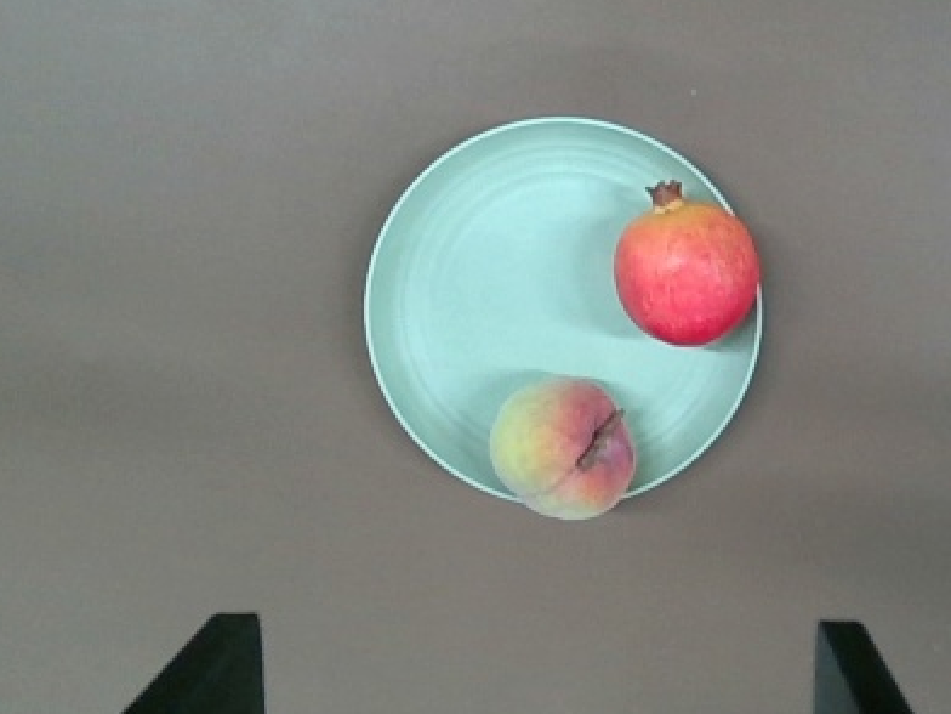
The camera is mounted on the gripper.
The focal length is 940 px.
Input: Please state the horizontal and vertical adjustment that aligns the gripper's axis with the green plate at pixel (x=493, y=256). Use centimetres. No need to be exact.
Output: left: 5; up: 4
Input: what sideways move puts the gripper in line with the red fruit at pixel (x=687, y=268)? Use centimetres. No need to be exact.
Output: right: 5
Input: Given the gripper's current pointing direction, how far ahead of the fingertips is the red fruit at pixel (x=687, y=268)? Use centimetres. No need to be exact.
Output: 32
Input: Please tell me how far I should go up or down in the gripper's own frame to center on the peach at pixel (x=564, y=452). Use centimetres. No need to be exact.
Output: down: 6
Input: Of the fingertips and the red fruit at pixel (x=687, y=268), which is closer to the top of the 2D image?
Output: the red fruit at pixel (x=687, y=268)
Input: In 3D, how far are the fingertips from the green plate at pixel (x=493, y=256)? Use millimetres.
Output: 398
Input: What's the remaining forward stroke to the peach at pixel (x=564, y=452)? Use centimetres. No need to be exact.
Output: 33
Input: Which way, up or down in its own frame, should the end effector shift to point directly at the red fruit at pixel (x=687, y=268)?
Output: up
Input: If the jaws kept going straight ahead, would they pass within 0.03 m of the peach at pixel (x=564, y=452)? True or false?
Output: false
